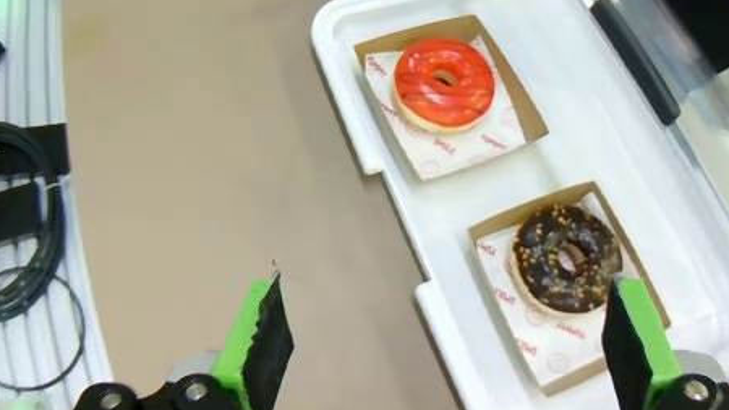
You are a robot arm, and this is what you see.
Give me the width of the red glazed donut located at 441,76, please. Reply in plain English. The breadth of the red glazed donut located at 441,76 is about 87mm.
